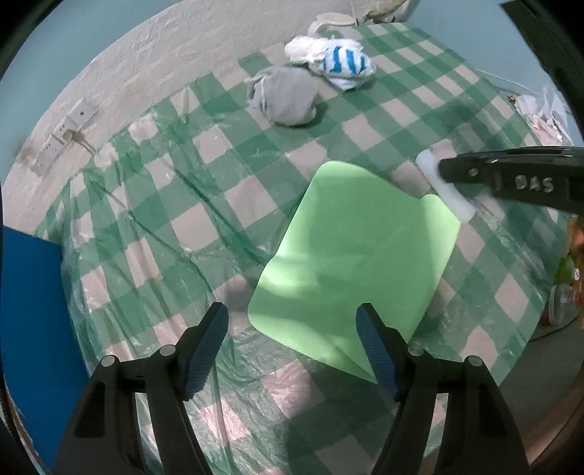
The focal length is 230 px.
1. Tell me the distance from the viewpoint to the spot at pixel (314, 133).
It's roughly 0.176 m from the lens.
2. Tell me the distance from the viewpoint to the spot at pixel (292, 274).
It's roughly 0.146 m from the lens.
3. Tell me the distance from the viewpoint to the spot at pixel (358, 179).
It's roughly 0.164 m from the lens.
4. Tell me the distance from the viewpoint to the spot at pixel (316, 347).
It's roughly 0.134 m from the lens.
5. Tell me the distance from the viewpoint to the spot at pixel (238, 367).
It's roughly 0.133 m from the lens.
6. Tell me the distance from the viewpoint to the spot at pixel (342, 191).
It's roughly 0.162 m from the lens.
